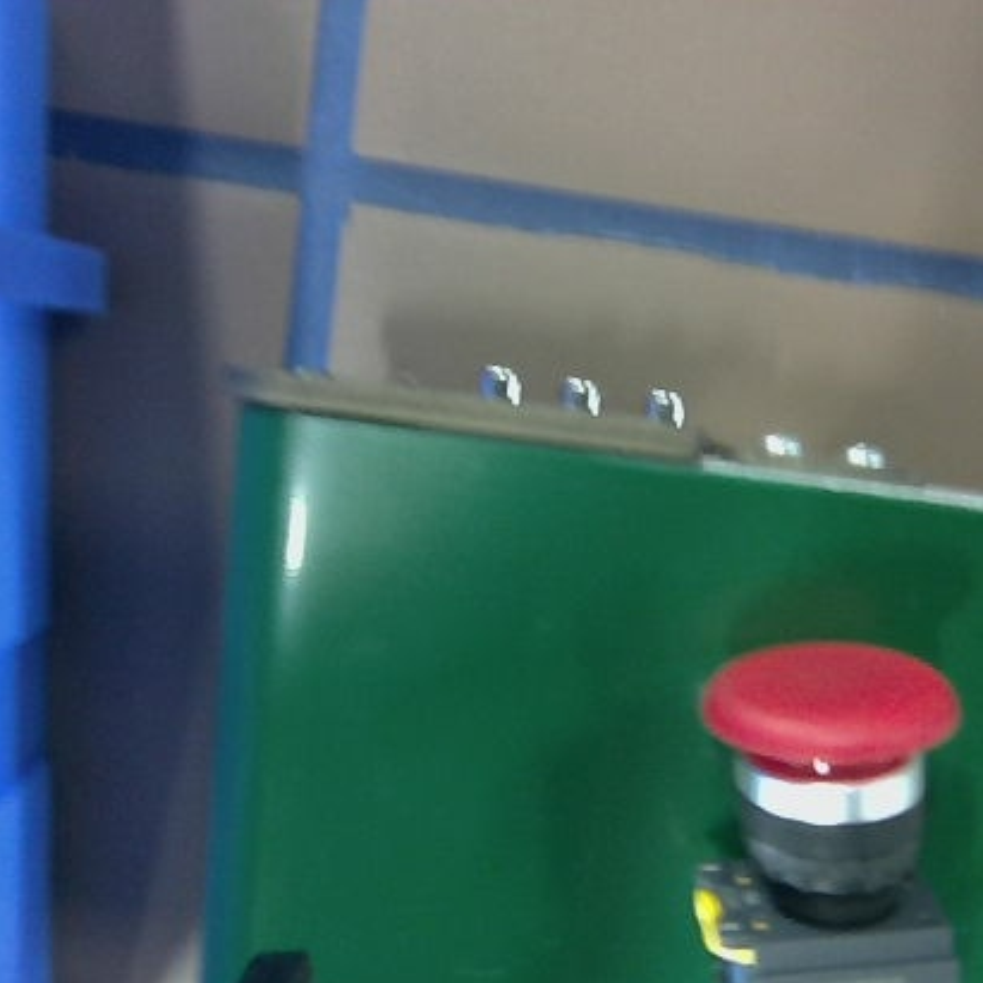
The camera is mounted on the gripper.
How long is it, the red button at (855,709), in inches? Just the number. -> 1.7
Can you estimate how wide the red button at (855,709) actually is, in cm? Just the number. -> 2.2
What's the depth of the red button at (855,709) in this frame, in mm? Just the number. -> 182
